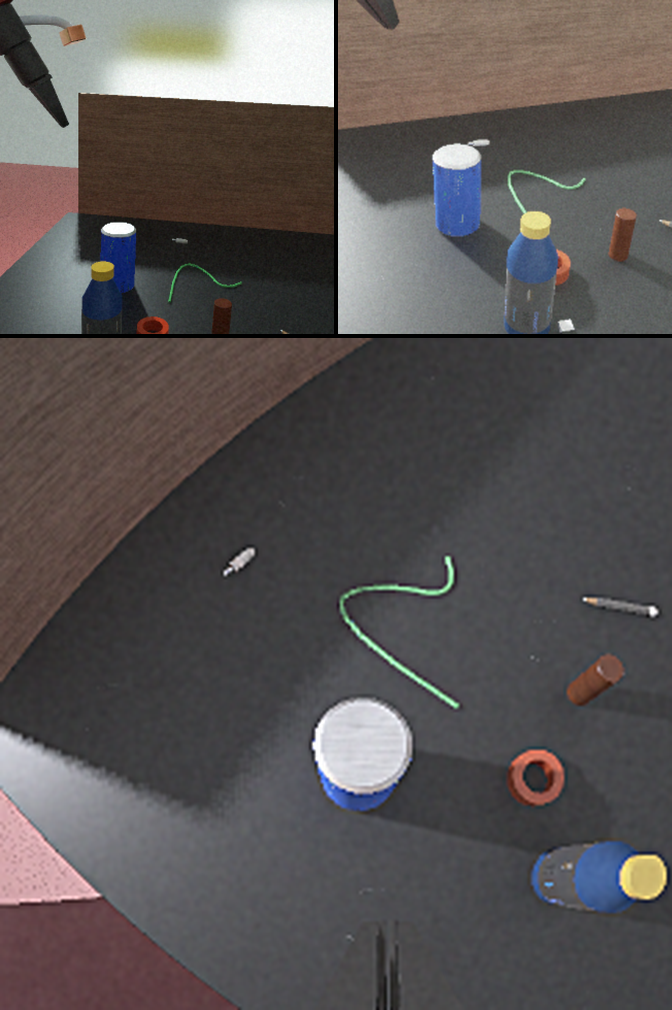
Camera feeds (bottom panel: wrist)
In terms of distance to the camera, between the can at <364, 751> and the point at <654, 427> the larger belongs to the point at <654, 427>.
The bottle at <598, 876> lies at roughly 0.296 m from the camera.
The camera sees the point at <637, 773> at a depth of 0.438 m.
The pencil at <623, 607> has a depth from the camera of 0.499 m.
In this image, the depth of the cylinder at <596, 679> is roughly 0.412 m.
